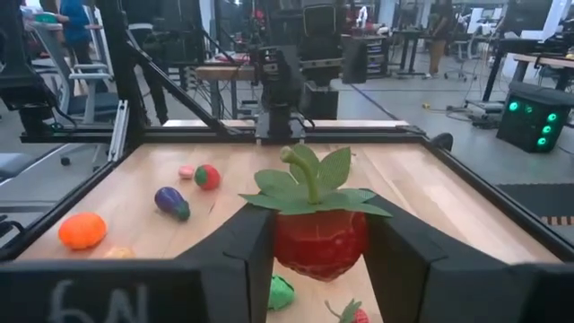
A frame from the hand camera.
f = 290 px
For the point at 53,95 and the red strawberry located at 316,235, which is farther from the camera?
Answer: The point at 53,95 lies farther out.
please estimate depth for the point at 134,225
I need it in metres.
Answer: About 0.432 metres from the camera.
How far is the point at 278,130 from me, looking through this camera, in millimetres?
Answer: Estimated at 741 millimetres.
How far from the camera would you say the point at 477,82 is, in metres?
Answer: Estimated at 4.445 metres.
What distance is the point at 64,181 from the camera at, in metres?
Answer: 2.128 metres, roughly.
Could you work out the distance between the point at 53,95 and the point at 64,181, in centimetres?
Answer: Straight line: 178.7 centimetres.
